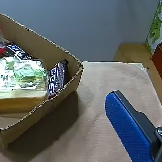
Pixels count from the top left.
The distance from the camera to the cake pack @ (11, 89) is 0.258 metres.
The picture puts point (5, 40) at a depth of 0.374 metres.
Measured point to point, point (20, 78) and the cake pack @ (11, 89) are 0.021 metres apart.
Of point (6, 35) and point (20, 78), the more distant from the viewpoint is point (6, 35).
